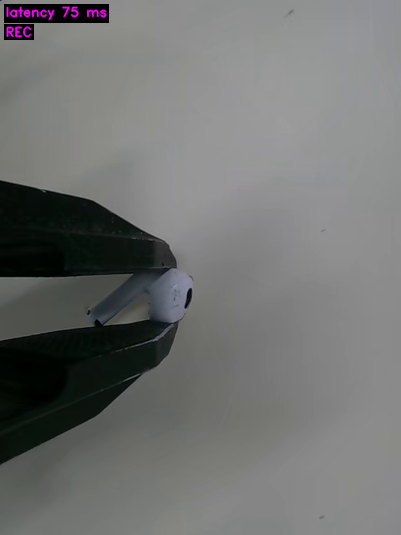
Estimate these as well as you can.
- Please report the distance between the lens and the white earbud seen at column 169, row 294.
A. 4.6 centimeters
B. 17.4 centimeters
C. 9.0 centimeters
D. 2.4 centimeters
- C
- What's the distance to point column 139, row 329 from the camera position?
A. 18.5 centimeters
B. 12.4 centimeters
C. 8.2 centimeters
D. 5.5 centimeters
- C
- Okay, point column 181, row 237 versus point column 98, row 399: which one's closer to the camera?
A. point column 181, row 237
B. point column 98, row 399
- B
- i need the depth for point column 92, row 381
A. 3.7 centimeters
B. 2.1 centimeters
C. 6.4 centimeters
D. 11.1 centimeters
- C
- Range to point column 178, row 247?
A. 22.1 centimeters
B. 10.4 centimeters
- B
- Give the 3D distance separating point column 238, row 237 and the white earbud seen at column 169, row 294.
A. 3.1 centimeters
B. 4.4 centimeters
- A
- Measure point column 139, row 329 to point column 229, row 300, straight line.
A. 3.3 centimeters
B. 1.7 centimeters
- A
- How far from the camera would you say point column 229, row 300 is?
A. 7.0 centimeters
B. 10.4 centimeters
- B
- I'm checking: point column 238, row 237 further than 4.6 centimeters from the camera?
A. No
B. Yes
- B
